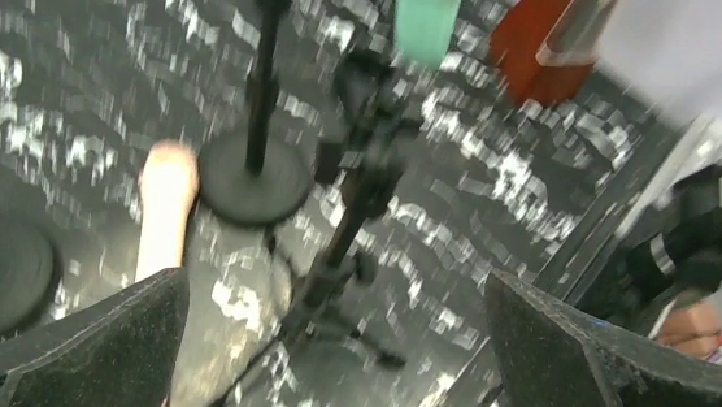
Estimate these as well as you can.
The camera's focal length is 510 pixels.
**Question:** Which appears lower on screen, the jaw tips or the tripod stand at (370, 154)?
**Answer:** The jaw tips

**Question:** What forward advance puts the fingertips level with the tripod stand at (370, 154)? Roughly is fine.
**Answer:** 7 centimeters

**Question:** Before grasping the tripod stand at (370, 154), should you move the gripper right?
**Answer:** Yes

